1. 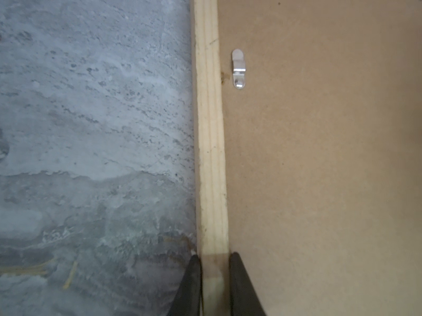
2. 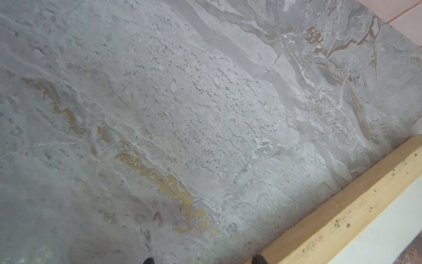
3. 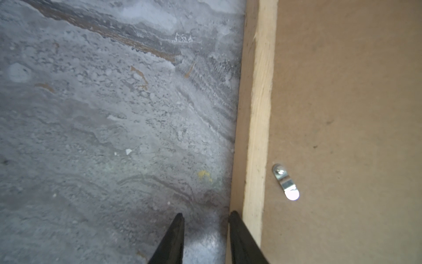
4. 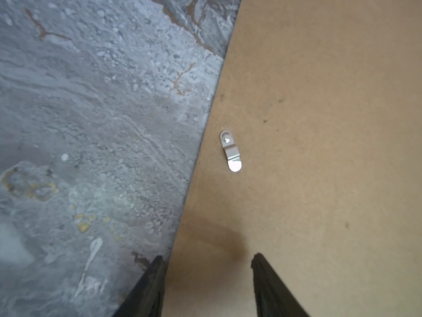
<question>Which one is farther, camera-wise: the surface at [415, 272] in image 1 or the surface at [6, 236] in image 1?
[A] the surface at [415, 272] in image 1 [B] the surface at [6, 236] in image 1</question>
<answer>A</answer>
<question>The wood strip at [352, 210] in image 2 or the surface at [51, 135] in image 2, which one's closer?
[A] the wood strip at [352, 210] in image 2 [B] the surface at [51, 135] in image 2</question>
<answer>B</answer>
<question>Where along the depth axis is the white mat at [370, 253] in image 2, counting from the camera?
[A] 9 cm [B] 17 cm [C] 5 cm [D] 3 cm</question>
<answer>B</answer>
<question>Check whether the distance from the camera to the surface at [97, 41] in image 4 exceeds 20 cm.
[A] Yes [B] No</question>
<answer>B</answer>
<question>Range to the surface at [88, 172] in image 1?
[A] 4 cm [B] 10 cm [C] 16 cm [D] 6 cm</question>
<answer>B</answer>
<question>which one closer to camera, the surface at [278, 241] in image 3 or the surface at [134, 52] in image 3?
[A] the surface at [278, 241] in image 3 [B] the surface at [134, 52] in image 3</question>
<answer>B</answer>
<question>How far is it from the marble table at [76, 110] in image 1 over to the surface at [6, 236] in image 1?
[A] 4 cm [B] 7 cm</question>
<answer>B</answer>
